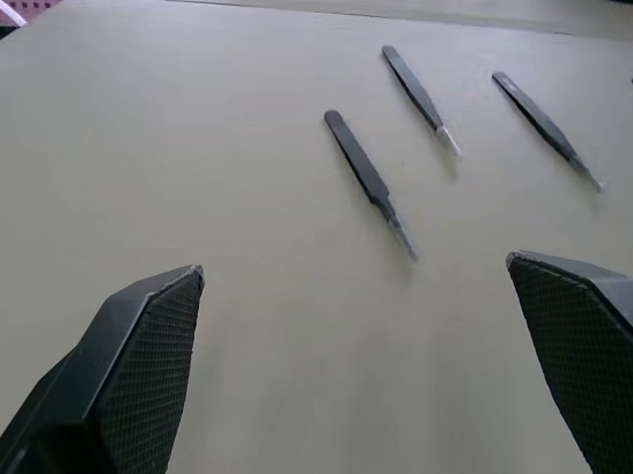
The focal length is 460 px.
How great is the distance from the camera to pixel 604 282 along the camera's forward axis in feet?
0.240

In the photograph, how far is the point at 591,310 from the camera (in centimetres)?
7.2

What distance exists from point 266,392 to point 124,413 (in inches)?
2.59

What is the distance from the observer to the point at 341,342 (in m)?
0.137

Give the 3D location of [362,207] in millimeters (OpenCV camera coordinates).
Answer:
(18, -12, 178)

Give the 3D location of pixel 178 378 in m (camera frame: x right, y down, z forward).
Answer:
(-0.025, 0.026, 0.083)

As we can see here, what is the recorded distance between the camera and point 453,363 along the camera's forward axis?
0.419 feet

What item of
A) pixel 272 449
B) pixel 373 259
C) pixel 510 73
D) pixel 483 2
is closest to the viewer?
pixel 272 449

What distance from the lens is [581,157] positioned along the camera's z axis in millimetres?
198

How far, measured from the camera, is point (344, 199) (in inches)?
7.14

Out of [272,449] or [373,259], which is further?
[373,259]

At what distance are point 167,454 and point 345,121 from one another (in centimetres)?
17.1

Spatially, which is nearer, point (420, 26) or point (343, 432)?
point (343, 432)

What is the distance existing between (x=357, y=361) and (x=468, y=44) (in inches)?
8.58

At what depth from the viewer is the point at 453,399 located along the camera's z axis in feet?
0.394

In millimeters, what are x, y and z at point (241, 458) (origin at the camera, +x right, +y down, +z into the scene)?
(-18, 53, 109)

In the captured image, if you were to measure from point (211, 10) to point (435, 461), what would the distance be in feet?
1.012

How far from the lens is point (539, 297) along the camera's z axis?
0.294ft

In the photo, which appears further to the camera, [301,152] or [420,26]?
[420,26]

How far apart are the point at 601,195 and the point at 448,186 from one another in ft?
0.199

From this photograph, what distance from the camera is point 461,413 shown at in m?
0.116

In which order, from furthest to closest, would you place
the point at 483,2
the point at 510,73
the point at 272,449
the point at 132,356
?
the point at 483,2
the point at 510,73
the point at 272,449
the point at 132,356

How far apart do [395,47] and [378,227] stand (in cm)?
14.4
